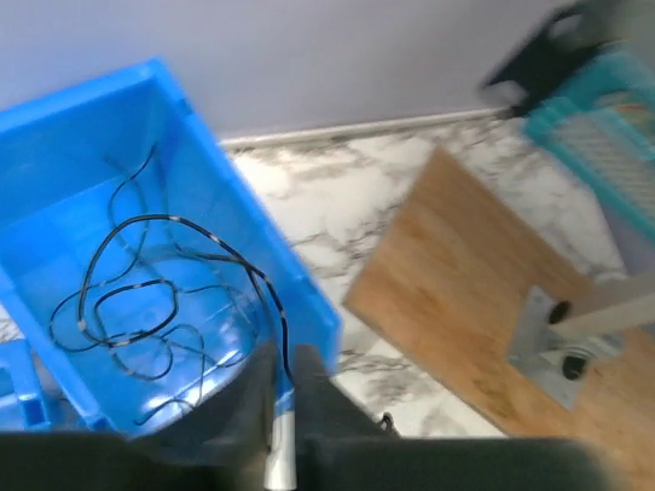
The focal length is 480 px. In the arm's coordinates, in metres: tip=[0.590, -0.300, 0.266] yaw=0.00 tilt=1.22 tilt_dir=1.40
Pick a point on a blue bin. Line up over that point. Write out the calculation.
Blue bin: at (29, 184)
Spot straight below the gripper: (171, 407)
Gap right in the picture: about -0.109 m
Gap up in the picture: about 0.133 m
Picture right, in the arm's axes = (cos(yaw), sin(yaw)) = (cos(0.00), sin(0.00)) = (1.000, 0.000)
Picture up, in the arm's axes = (-sin(yaw), cos(yaw)) = (0.000, 1.000)
Move = gap right * picture right + gap up * picture up = -0.109 * (1.000, 0.000) + 0.133 * (0.000, 1.000) = (-0.109, 0.133) m
Goal = tip + move = (0.590, -0.300) + (-0.109, 0.133) = (0.481, -0.167) m
Distance to move = sqrt((-0.109)^2 + 0.133^2) = 0.172 m
Lined up before the move (within 0.02 m)? 0.172 >= 0.02, so no
